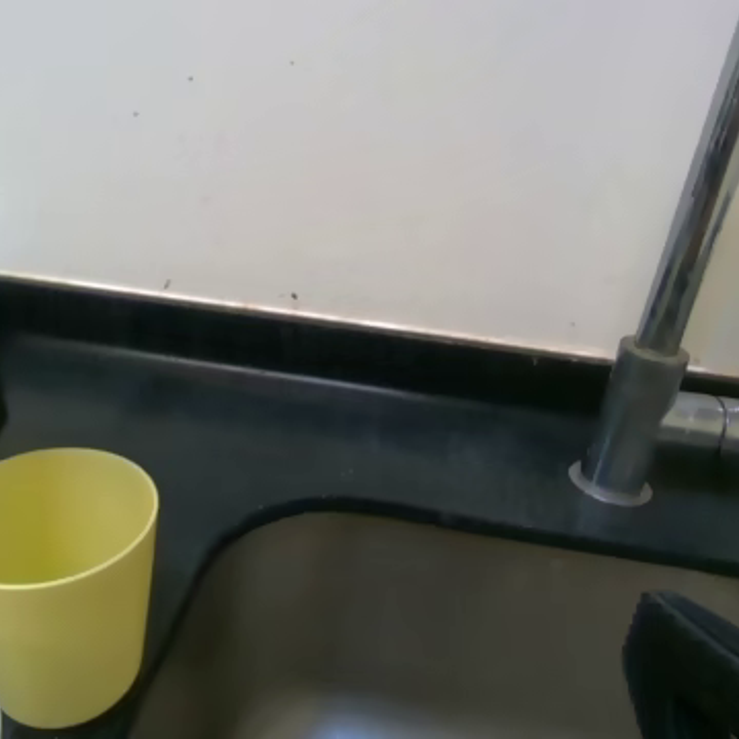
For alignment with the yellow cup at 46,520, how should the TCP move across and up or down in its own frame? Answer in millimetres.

108 mm to the left; 107 mm down

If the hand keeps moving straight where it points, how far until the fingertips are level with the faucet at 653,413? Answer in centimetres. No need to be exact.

26 cm

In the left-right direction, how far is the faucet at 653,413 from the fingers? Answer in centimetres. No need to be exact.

20 cm to the right

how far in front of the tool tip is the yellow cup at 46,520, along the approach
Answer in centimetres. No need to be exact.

14 cm

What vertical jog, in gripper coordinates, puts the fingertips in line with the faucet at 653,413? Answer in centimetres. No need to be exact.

13 cm down

